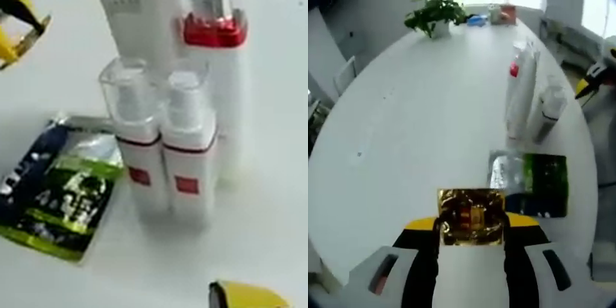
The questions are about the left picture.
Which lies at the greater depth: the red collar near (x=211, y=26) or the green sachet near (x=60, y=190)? the green sachet
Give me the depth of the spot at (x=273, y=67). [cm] around 36.1cm
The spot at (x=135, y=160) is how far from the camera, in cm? around 19.8cm
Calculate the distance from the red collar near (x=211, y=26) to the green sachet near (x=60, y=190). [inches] around 7.3in
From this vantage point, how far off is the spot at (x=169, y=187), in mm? around 209mm
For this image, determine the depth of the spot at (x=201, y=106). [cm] around 16.4cm
